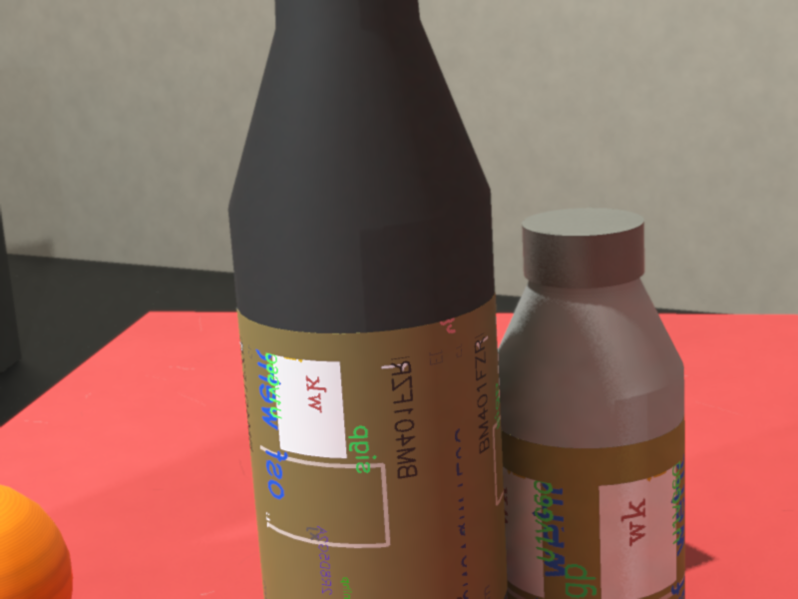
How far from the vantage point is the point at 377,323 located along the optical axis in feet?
0.977

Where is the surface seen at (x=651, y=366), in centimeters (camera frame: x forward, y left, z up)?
(33.9, -6.1, -1.6)

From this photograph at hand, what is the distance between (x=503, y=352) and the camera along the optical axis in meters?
0.352

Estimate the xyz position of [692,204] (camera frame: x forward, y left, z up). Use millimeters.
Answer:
(3515, -735, 238)

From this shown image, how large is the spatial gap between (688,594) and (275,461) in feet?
0.524

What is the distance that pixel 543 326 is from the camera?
341 mm

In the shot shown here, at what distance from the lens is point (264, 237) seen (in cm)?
30.0

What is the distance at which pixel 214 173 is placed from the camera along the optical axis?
4.175m

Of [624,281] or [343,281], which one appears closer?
[343,281]

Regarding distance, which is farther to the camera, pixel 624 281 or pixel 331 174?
pixel 624 281

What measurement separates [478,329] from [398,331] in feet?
0.072

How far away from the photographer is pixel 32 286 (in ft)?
13.862

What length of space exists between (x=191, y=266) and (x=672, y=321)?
3.720m

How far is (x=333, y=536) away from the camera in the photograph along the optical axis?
313mm

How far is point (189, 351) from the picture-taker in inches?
26.51

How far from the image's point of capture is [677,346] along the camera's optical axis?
638 mm

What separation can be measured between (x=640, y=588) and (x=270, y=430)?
0.342ft

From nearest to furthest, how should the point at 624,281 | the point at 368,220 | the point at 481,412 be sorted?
1. the point at 368,220
2. the point at 481,412
3. the point at 624,281

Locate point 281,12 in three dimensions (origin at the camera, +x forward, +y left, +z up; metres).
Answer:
(0.301, 0.025, 0.061)

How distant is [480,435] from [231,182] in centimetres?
389.0

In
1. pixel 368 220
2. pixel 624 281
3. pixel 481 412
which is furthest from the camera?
pixel 624 281

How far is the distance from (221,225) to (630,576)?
3.923 metres
